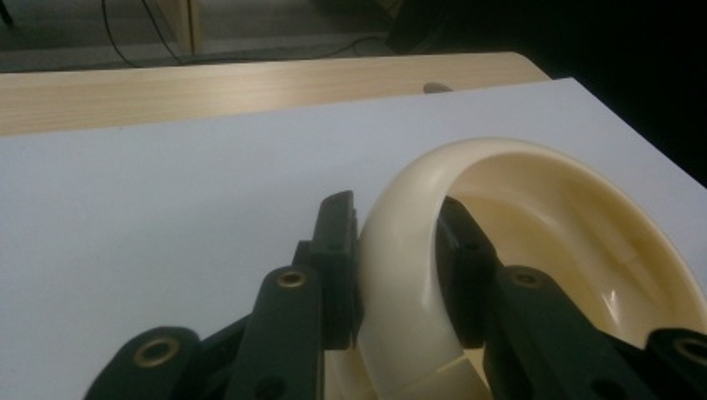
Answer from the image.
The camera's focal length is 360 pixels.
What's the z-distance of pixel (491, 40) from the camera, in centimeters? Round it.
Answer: Looks like 123 centimeters.
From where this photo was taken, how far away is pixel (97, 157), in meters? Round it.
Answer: Pixel (97, 157) sits about 0.25 meters away.
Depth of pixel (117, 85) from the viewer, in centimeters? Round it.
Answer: Roughly 32 centimeters.
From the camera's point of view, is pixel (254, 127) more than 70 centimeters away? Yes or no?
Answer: No.
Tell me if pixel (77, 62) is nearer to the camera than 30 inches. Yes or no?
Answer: No.
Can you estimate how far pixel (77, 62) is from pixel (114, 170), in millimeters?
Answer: ~1311 millimeters
